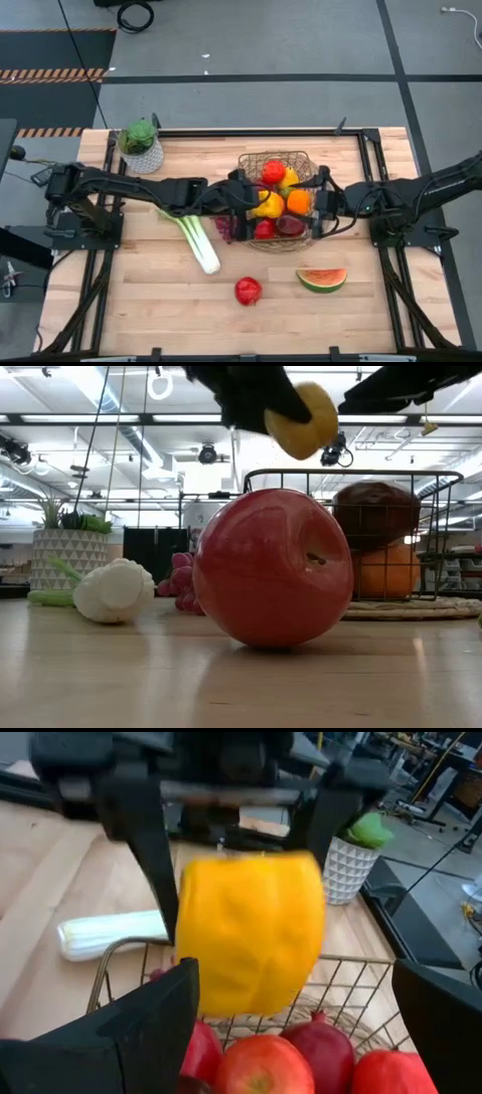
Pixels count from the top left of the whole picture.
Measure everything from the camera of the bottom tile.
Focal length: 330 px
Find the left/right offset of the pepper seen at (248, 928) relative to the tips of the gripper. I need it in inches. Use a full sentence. The off-center distance of the pepper seen at (248, 928) from the gripper centerline is 0.8 inches to the left.
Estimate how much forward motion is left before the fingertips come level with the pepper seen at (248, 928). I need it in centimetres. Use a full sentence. The pepper seen at (248, 928) lies ahead of the gripper tips, along the gripper axis, by 2.4 centimetres.
